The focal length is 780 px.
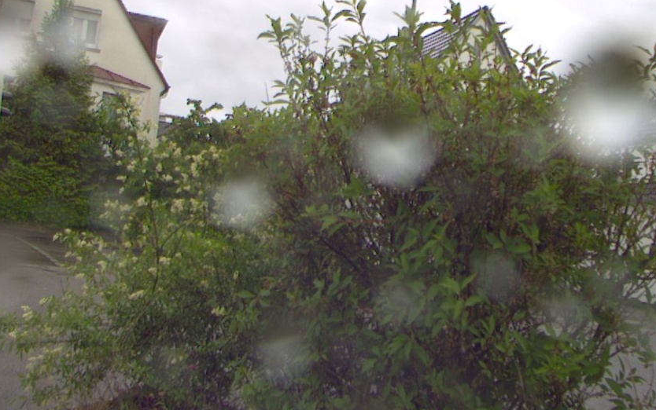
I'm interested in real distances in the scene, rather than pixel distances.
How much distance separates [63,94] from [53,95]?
34 centimetres

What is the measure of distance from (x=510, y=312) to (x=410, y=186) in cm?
45

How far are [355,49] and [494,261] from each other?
89 cm

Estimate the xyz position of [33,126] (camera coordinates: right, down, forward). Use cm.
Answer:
(-936, -241, 2446)

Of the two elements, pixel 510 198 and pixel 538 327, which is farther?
pixel 538 327

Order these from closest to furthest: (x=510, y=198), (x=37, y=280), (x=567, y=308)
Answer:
(x=510, y=198)
(x=567, y=308)
(x=37, y=280)

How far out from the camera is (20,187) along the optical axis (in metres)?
24.1

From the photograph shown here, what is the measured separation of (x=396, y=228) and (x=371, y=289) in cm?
29

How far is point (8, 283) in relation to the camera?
990 centimetres

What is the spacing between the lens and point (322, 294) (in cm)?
247

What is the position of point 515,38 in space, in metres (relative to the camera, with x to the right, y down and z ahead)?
(0.55, -0.47, 2.31)

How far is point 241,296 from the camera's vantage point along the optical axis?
3.23m

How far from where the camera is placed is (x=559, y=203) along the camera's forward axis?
6.77 feet

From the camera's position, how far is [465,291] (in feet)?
6.82

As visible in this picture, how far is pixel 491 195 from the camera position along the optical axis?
2132 mm

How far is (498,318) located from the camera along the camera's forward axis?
2.21 m

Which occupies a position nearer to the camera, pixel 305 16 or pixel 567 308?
pixel 567 308

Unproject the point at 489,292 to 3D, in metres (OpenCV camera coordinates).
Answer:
(0.48, 0.25, 2.33)

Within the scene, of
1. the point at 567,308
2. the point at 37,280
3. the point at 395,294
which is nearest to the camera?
the point at 567,308

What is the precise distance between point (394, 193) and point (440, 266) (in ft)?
1.29

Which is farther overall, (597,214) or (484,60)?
(597,214)

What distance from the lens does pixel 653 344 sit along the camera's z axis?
2.23 meters

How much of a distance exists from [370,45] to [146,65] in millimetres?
26921
